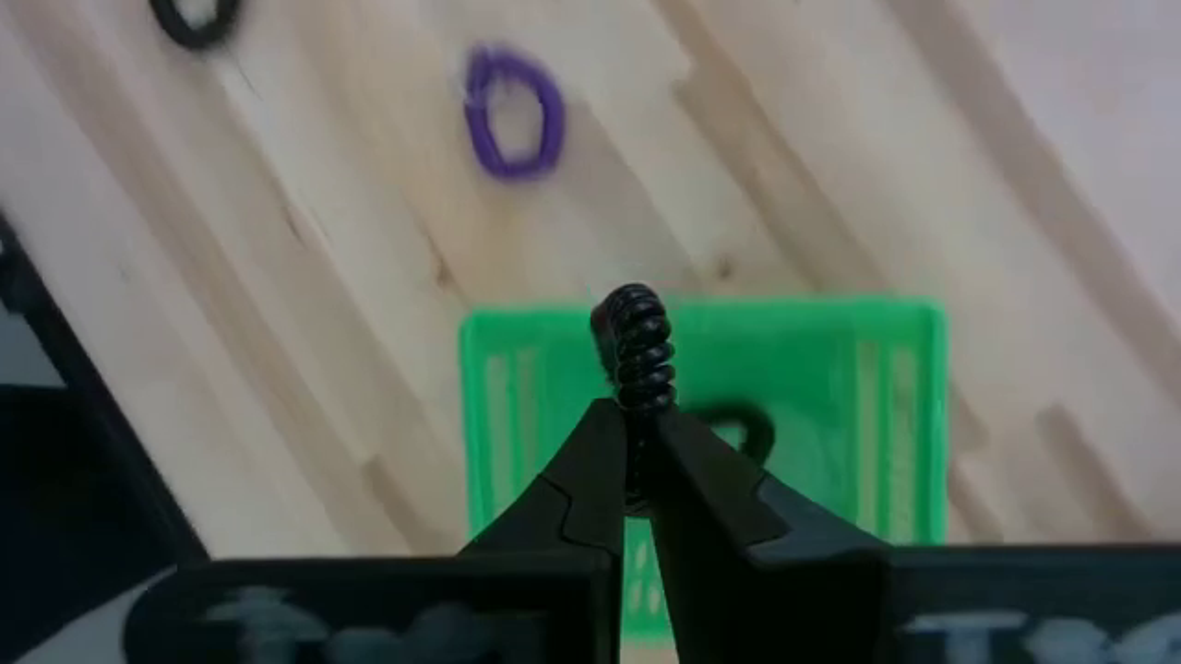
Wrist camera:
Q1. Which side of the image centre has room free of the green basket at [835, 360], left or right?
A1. left

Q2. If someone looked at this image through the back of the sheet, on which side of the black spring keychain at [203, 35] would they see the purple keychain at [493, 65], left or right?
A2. left

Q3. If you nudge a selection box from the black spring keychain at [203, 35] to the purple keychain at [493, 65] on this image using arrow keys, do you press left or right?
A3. right

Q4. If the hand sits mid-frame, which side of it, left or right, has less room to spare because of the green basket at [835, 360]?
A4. right

